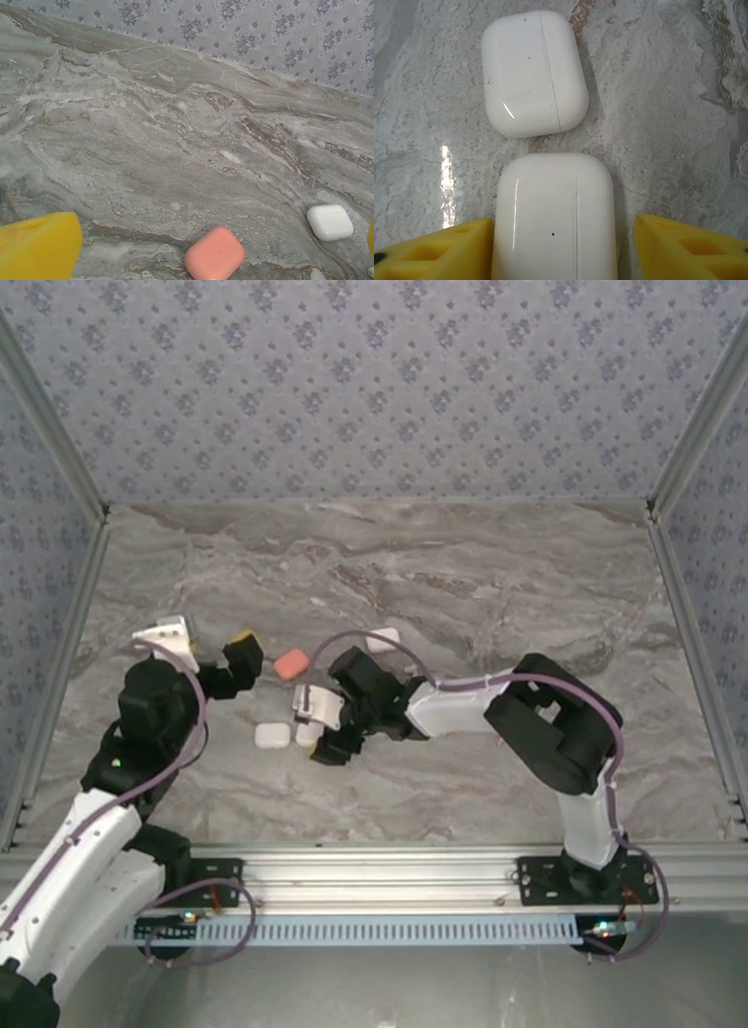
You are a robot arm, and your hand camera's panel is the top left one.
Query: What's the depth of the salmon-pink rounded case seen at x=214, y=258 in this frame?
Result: 10.9 inches
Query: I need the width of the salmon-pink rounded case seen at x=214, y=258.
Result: 2.3 inches
